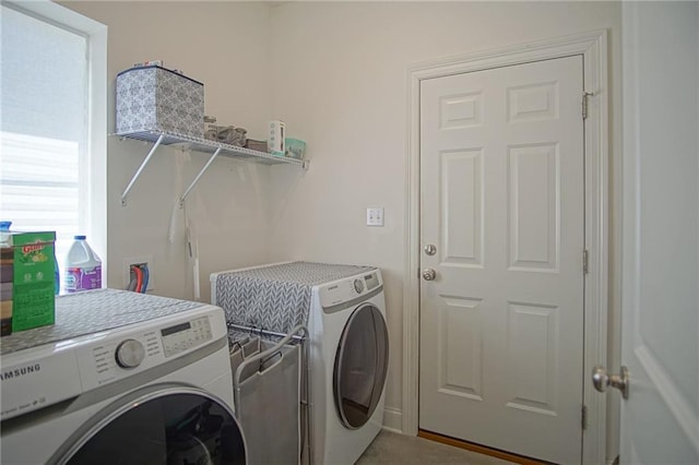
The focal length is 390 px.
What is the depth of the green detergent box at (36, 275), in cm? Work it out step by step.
Edges: (32, 231), (34, 328)
Real size ≈ 23.6 cm
Size in pixels = √((34 - 32)² + (328 - 231)²) = 97 px
Depth = focal length × real size / size in pixels = 390 × 23.6 / 97 = 94.9 cm
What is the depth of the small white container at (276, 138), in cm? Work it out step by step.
Edges: (277, 120), (276, 154)
Real size ≈ 19.4 cm
Size in pixels = √((277 - 276)² + (154 - 120)²) = 34 px
Depth = focal length × real size / size in pixels = 390 × 19.4 / 34 = 222.5 cm
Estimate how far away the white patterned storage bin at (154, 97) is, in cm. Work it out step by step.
Edges: (115, 101), (204, 101)
Real size ≈ 36.2 cm
Size in pixels = 204 - 115 = 89 px
Depth = focal length × real size / size in pixels = 390 × 36.2 / 89 = 158.6 cm
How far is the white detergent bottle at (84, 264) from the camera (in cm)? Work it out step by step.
Edges: (81, 235), (81, 291)
Real size ≈ 21.8 cm
Size in pixels = 291 - 235 = 56 px
Depth = focal length × real size / size in pixels = 390 × 21.8 / 56 = 151.8 cm
